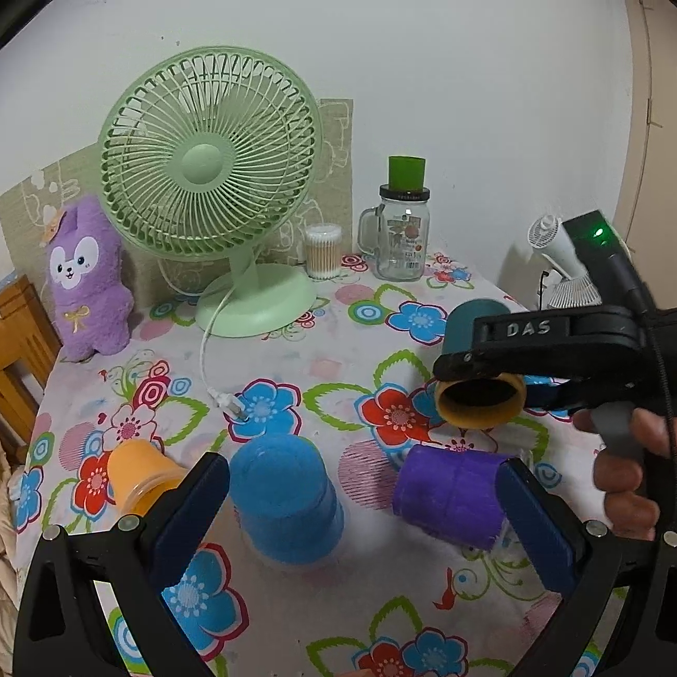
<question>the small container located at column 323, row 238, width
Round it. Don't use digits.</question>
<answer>Six centimetres.</answer>
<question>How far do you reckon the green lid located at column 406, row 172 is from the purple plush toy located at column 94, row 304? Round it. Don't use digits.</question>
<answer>Forty-five centimetres.</answer>
